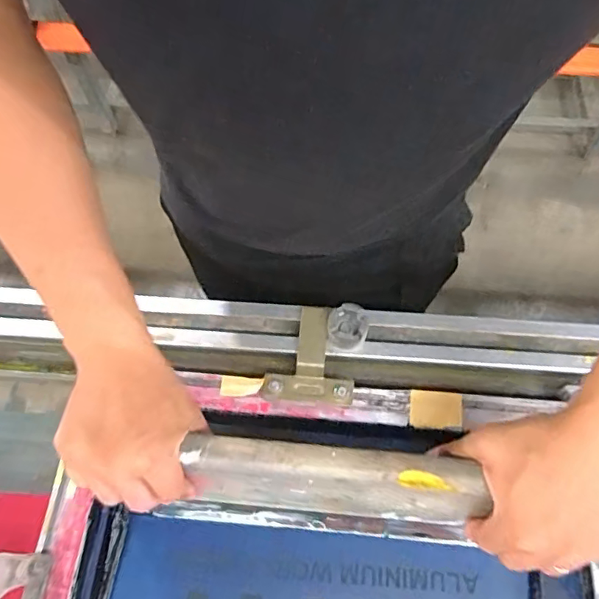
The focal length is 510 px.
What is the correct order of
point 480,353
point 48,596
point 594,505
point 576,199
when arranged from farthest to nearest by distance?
point 576,199
point 480,353
point 48,596
point 594,505

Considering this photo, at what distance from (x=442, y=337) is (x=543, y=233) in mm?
1167

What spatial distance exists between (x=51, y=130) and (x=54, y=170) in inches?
0.96

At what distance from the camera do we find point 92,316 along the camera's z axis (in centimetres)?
35.1

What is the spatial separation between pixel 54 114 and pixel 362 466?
12.36 inches

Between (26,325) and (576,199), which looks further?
(576,199)

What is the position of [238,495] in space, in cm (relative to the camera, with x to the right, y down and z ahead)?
(-5.0, 16.0, 41.8)

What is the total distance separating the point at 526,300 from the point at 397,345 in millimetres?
1042

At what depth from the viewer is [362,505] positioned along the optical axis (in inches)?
16.04

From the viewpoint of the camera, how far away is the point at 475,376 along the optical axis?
50.9 centimetres

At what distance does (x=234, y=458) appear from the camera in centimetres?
37.0

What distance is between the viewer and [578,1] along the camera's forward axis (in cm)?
20.4

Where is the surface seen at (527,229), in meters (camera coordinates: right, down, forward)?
(0.678, -0.209, 1.522)

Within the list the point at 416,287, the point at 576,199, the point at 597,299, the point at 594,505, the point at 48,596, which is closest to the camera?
the point at 594,505

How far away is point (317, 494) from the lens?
0.403 m

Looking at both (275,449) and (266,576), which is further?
(266,576)

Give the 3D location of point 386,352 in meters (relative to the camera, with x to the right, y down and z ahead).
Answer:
(0.088, 0.053, 0.518)

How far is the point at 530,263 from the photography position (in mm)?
1477

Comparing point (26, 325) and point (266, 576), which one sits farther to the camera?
point (26, 325)

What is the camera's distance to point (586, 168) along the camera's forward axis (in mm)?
1618

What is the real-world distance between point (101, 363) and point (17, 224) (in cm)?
10.6

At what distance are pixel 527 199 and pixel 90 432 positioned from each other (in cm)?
151.2

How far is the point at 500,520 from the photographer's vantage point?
0.349 m
